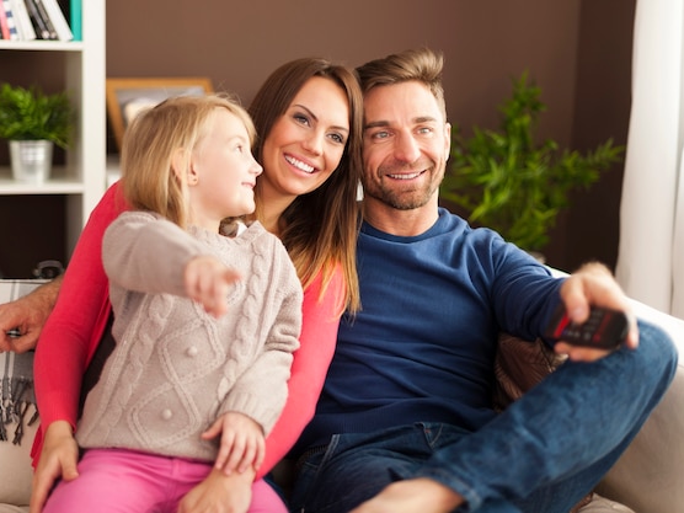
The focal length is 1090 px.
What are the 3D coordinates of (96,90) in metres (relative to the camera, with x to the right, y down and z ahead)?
(-0.66, -0.45, 2.91)

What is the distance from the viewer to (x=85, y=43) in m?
2.89

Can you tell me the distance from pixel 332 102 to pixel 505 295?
1.46 feet

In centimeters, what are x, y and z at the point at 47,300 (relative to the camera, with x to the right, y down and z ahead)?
(-50, 7, 183)

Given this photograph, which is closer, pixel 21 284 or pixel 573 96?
pixel 21 284

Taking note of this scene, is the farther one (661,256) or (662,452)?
(661,256)

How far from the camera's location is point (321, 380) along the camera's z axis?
168 cm

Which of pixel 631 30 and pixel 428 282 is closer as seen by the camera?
pixel 428 282

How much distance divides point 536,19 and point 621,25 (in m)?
0.31

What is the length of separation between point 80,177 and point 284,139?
1.30 meters

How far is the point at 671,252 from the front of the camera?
3.04m

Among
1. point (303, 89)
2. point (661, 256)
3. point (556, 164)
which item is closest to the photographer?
point (303, 89)

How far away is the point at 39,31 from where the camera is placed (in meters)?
2.93

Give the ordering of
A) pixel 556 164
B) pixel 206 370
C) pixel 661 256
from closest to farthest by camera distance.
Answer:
pixel 206 370, pixel 661 256, pixel 556 164

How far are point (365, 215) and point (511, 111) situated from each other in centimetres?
147

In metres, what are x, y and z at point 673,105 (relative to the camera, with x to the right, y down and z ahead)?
(0.92, -0.42, 3.02)

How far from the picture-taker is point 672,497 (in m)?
1.68

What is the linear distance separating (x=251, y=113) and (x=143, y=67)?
59.9 inches

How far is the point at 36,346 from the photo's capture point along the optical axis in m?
1.79

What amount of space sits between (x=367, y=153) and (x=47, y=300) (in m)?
0.63

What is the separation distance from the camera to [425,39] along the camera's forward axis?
361 centimetres

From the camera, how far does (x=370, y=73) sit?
204 cm

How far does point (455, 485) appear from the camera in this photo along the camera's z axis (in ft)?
4.56
